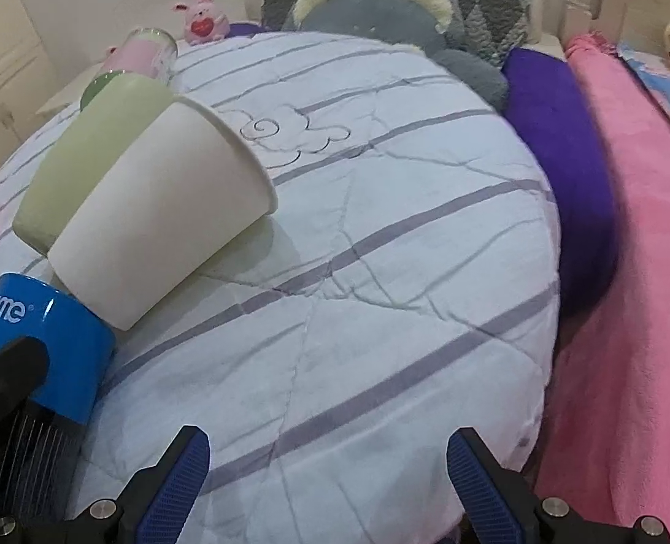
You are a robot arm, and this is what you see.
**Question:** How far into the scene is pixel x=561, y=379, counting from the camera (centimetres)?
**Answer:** Roughly 46.3 cm.

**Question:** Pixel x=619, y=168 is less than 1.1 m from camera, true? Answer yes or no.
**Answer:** yes

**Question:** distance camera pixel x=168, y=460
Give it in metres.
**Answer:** Close to 0.083 m.

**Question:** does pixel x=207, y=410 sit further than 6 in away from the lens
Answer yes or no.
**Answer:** no

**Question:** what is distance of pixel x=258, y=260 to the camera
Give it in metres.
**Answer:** It's roughly 0.166 m from the lens.

